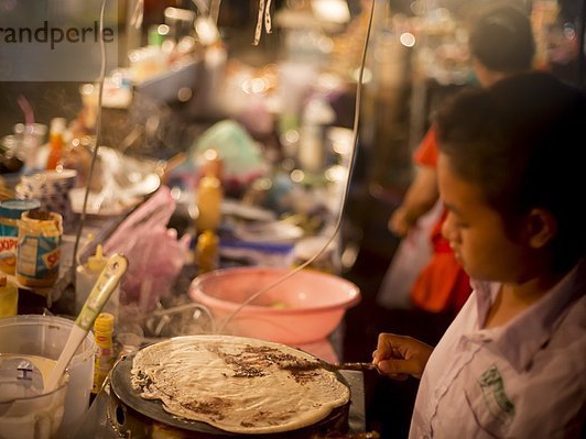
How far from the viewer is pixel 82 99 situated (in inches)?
152

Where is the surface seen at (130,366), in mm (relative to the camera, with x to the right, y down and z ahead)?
(-350, 318, 1698)

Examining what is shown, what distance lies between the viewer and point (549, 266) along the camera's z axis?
152 cm

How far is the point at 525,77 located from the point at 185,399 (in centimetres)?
92

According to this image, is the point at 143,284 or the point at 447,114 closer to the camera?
the point at 447,114

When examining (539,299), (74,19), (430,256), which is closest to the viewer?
(539,299)

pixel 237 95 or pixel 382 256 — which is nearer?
pixel 237 95

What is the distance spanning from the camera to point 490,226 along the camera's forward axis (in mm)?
1492

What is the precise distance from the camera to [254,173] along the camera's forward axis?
174 inches

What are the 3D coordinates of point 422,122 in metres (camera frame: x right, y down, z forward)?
(1.49, -1.11, 9.12)

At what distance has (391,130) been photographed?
9580mm

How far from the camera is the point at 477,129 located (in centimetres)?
148

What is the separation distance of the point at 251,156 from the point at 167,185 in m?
0.67

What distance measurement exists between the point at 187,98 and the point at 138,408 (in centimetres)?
435

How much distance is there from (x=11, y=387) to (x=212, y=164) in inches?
103

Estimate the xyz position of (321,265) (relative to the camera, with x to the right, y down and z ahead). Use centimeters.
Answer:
(12, 19, 328)

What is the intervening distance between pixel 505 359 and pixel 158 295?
4.59 feet

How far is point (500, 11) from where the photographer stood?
11.5ft

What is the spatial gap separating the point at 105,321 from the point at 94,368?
151mm

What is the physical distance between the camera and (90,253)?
2452 mm

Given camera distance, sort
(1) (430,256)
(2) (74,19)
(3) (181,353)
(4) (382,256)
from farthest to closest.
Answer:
(4) (382,256), (1) (430,256), (2) (74,19), (3) (181,353)

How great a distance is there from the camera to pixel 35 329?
181 centimetres

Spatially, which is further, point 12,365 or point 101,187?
point 101,187
